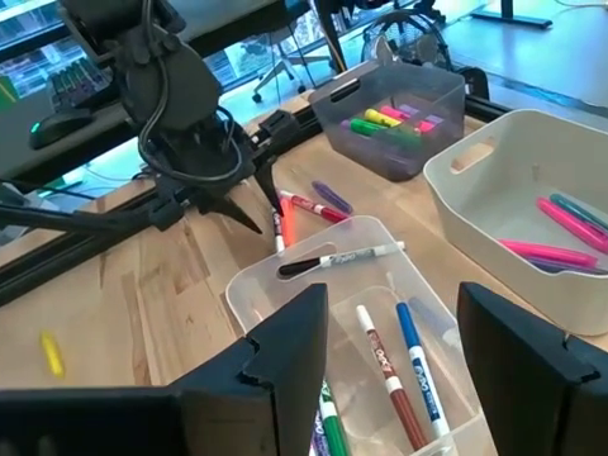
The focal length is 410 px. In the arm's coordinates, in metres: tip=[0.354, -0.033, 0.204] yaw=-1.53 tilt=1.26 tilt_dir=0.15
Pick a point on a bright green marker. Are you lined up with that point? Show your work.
Bright green marker: pixel (332, 428)
Where the gripper would land, going straight down: below the picture
Offset right in the picture: about -0.097 m
Offset up in the picture: about 0.062 m
Picture right, in the arm's axes = (cos(yaw), sin(yaw)) = (cos(-1.53), sin(-1.53)) = (0.041, -0.999)
Picture up, in the arm's axes = (-sin(yaw), cos(yaw)) = (0.999, 0.041)
Move = offset right * picture right + offset up * picture up = -0.097 * (0.041, -0.999) + 0.062 * (0.999, 0.041) = (0.058, 0.099) m
Target = tip + move = (0.354, -0.033) + (0.058, 0.099) = (0.412, 0.066) m
Length of the move = sqrt(0.058^2 + 0.099^2) = 0.115 m
Lined up (within 0.02 m)? 0.115 >= 0.02, so no
